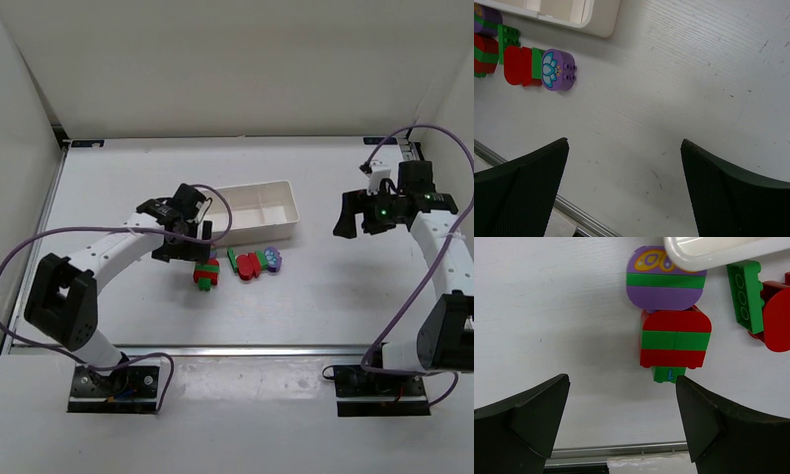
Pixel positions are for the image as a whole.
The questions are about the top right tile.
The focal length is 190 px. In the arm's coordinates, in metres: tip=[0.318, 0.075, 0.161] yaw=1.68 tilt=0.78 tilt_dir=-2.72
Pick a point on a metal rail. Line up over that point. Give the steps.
Metal rail: pixel (587, 219)
Going straight down, the gripper lands at: (657, 118)
Error right in the image ≈ -0.131 m
Error up in the image ≈ -0.202 m
Image right, in the arm's axes = (cos(yaw), sin(yaw)) = (cos(1.68), sin(1.68)) = (-0.109, 0.994)
Image up, in the arm's axes = (-sin(yaw), cos(yaw)) = (-0.994, -0.109)
Move = error right × image right + error up × image up = -0.131 × (-0.109, 0.994) + (-0.202) × (-0.994, -0.109) = (0.215, -0.108) m
Goal = tip + move = (0.318, 0.075) + (0.215, -0.108) = (0.533, -0.033) m
Distance to move = √(0.215² + (-0.108)²) = 0.241 m
Already lined up (within 0.02 m)? 0.241 ≥ 0.02, so no
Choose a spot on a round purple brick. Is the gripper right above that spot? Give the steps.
Round purple brick: pixel (559, 77)
Going straight down, the gripper lands at: (657, 118)
Error right in the image ≈ -0.146 m
Error up in the image ≈ 0.060 m
Image right, in the arm's axes = (cos(yaw), sin(yaw)) = (cos(1.68), sin(1.68)) = (-0.109, 0.994)
Image up, in the arm's axes = (-sin(yaw), cos(yaw)) = (-0.994, -0.109)
Move = error right × image right + error up × image up = -0.146 × (-0.109, 0.994) + 0.060 × (-0.994, -0.109) = (-0.044, -0.152) m
Goal = tip + move = (0.318, 0.075) + (-0.044, -0.152) = (0.274, -0.077) m
Distance to move = √((-0.044)² + (-0.152)²) = 0.158 m
Lined up (within 0.02 m)? 0.158 ≥ 0.02, so no
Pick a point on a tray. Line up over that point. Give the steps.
Tray: pixel (601, 20)
Going straight down, the gripper lands at: (657, 118)
Error right in the image ≈ -0.061 m
Error up in the image ≈ 0.124 m
Image right, in the arm's axes = (cos(yaw), sin(yaw)) = (cos(1.68), sin(1.68)) = (-0.109, 0.994)
Image up, in the arm's axes = (-sin(yaw), cos(yaw)) = (-0.994, -0.109)
Move = error right × image right + error up × image up = -0.061 × (-0.109, 0.994) + 0.124 × (-0.994, -0.109) = (-0.117, -0.074) m
Goal = tip + move = (0.318, 0.075) + (-0.117, -0.074) = (0.201, 0.001) m
Distance to move = √((-0.117)² + (-0.074)²) = 0.138 m
Already lined up (within 0.02 m)? 0.138 ≥ 0.02, so no
